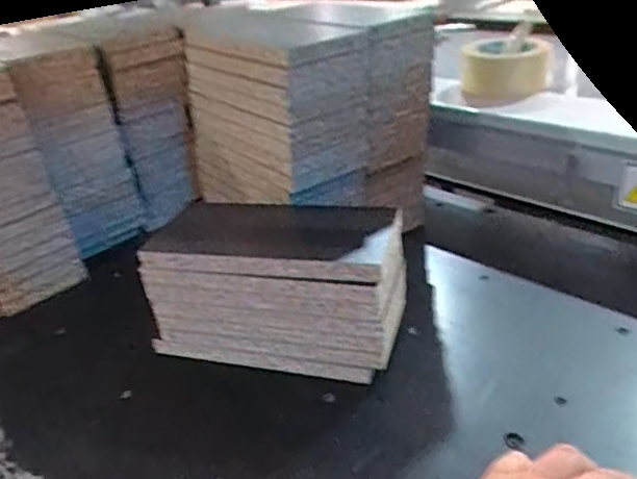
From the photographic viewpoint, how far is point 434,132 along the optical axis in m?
0.647

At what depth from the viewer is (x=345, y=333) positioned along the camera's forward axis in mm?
445

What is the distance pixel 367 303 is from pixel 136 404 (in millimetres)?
204

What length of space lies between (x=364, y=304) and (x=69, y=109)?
41.3cm

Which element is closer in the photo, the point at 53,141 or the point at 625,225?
the point at 625,225

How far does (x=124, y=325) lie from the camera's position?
1.806 ft

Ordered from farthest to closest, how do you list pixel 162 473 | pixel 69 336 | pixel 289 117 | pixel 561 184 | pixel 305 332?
pixel 561 184 > pixel 69 336 > pixel 289 117 > pixel 305 332 > pixel 162 473

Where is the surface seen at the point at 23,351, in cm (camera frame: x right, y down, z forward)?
(-27.5, 10.4, 55.1)

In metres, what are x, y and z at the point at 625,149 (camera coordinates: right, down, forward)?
(0.305, -0.090, 0.590)

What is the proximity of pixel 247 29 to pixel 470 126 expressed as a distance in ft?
0.871

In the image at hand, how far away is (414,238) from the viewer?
0.667 meters

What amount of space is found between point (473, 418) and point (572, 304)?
0.179 metres

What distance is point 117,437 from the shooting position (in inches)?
17.44

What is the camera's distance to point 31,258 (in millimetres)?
607

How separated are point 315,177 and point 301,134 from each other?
48mm

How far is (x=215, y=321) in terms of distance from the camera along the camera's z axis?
19.03 inches

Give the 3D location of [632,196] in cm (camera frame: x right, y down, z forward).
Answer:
(30.5, -4.2, 57.5)

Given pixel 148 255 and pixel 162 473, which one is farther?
pixel 148 255

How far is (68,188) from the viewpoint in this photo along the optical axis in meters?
0.650

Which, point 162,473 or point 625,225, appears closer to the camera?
point 162,473

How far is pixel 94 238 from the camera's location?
0.680 meters

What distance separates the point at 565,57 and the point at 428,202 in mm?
261

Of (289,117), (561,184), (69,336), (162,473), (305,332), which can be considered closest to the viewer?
(162,473)
